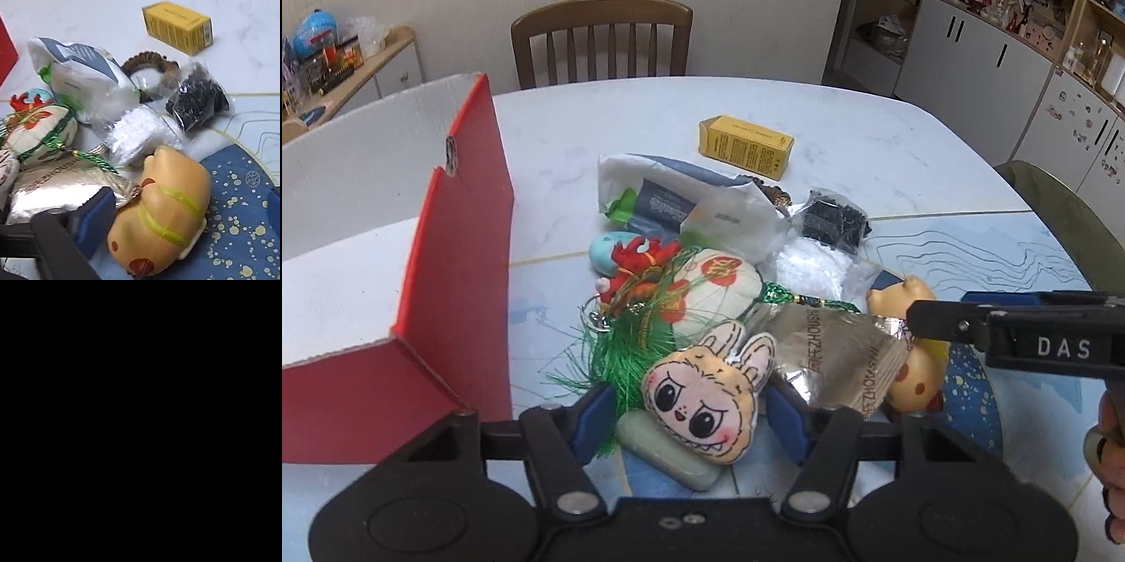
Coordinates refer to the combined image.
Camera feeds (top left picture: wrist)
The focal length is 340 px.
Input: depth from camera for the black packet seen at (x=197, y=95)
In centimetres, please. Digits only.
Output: 26.0
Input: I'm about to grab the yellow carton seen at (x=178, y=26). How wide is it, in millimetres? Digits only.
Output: 43
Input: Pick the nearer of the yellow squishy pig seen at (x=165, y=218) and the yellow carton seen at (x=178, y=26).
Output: yellow squishy pig
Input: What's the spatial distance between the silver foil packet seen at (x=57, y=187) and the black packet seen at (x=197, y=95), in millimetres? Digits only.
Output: 124
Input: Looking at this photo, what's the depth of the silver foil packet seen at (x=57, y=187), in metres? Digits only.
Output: 0.189
